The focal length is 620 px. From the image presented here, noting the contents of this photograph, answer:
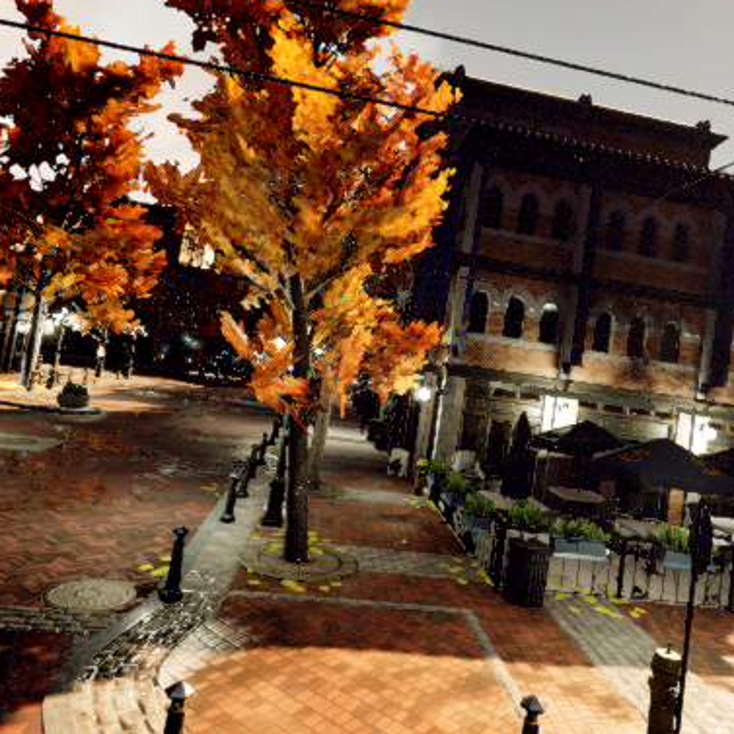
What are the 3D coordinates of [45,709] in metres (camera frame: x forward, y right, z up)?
(5.88, -2.68, -2.87)

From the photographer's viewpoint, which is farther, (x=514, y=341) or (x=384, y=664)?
(x=514, y=341)

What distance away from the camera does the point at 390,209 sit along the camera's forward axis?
29.0ft

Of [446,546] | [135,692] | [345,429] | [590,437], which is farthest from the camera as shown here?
[345,429]

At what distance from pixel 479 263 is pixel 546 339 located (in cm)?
273

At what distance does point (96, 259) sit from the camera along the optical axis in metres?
27.9

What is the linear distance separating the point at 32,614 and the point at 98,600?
73 centimetres

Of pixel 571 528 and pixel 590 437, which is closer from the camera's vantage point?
pixel 571 528

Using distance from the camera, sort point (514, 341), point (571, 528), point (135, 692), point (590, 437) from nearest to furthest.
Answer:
1. point (135, 692)
2. point (571, 528)
3. point (590, 437)
4. point (514, 341)

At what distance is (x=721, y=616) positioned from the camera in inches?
386

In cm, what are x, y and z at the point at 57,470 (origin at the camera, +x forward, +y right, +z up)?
(1499, -679, -221)

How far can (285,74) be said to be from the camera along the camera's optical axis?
8166 mm

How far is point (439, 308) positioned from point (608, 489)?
10.2m

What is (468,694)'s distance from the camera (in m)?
6.62

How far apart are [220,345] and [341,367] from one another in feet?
167

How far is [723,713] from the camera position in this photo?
6.66 metres

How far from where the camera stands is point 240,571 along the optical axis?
9493 millimetres

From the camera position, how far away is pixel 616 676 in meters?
7.29

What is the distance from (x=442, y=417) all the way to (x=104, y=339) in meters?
30.2

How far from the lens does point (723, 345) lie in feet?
51.0

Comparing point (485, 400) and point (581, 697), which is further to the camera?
point (485, 400)

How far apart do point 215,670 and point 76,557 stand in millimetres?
3878

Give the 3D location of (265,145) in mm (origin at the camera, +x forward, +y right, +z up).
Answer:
(8149, -1285, 2939)
